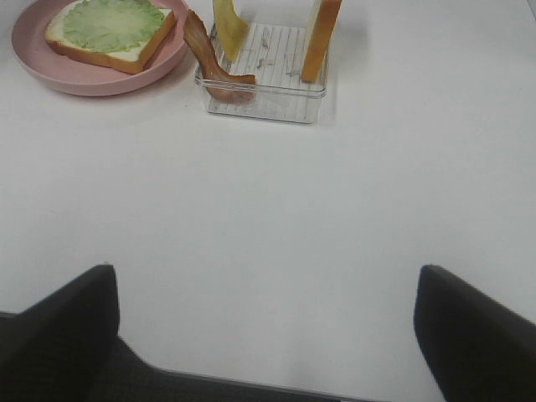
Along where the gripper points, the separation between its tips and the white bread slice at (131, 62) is 37.6 cm.
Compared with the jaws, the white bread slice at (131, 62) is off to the left.
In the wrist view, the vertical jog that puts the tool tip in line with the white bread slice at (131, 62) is 3.5 cm up.
